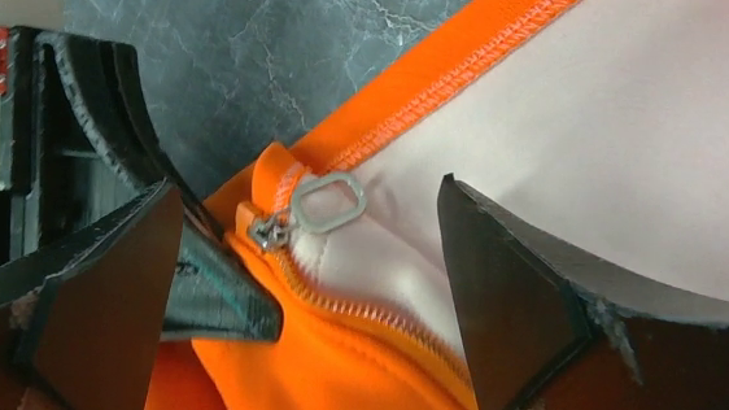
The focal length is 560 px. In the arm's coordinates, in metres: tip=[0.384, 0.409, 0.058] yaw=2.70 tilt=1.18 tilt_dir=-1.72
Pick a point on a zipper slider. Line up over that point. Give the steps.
Zipper slider: at (270, 230)
Where the gripper would land: (389, 201)
Offset right in the image ~ -0.029 m
Offset up in the image ~ -0.009 m
Image right, in the arm's axes = (cos(yaw), sin(yaw)) = (cos(2.70), sin(2.70)) = (-0.904, 0.427)
Image up, in the arm's axes = (-sin(yaw), cos(yaw)) = (-0.427, -0.904)
Move = offset right * image right + offset up * image up = -0.029 * (-0.904, 0.427) + (-0.009) * (-0.427, -0.904) = (0.030, -0.004) m
New position = tip + move = (0.384, 0.409) + (0.030, -0.004) = (0.414, 0.405) m
Length of the move = sqrt(0.030**2 + (-0.004)**2) = 0.030 m
Already lined up (within 0.02 m)? 0.030 >= 0.02, so no
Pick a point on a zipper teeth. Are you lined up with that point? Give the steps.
Zipper teeth: at (357, 309)
Where the gripper would land: (389, 201)
Offset right in the image ~ -0.002 m
Offset up in the image ~ -0.032 m
Image right, in the arm's axes = (cos(yaw), sin(yaw)) = (cos(2.70), sin(2.70)) = (-0.904, 0.427)
Image up, in the arm's axes = (-sin(yaw), cos(yaw)) = (-0.427, -0.904)
Move = offset right * image right + offset up * image up = -0.002 * (-0.904, 0.427) + (-0.032) * (-0.427, -0.904) = (0.015, 0.028) m
New position = tip + move = (0.384, 0.409) + (0.015, 0.028) = (0.399, 0.437) m
Length of the move = sqrt(0.015**2 + 0.028**2) = 0.032 m
Lined up (within 0.02 m)? 0.032 >= 0.02, so no
